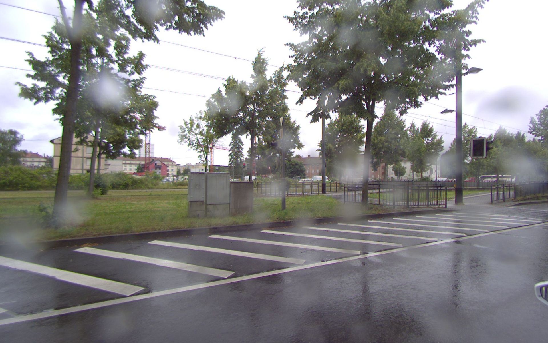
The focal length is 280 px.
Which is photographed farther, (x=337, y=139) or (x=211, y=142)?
(x=337, y=139)

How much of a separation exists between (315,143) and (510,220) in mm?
32061

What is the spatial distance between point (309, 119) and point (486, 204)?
10.6 metres

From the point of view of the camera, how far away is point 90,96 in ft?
52.0

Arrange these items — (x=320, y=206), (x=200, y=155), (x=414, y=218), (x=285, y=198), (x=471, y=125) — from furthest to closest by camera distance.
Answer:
1. (x=471, y=125)
2. (x=200, y=155)
3. (x=285, y=198)
4. (x=320, y=206)
5. (x=414, y=218)

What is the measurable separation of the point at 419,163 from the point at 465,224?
46.1 meters

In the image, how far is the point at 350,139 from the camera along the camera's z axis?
130 ft

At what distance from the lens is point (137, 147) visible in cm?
2721

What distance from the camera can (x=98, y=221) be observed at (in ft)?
25.3

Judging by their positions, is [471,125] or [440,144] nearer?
[471,125]

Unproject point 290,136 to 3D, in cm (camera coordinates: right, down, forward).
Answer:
(186, -458, 3581)

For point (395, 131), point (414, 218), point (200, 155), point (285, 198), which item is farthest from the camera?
point (395, 131)

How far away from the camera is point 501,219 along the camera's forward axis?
941 centimetres

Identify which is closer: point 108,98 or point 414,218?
point 414,218

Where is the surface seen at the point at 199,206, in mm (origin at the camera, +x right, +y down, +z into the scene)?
(-2387, 984, 8762)

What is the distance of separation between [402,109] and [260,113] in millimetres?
9195

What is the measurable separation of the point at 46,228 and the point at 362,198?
395 inches

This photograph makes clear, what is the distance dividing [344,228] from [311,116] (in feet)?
15.3

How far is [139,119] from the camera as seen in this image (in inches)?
692

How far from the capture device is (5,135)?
6168 cm

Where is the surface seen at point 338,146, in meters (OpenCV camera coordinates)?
(9.39, -3.93, 42.14)

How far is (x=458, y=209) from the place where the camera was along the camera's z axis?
12203mm

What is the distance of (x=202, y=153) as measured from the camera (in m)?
31.3
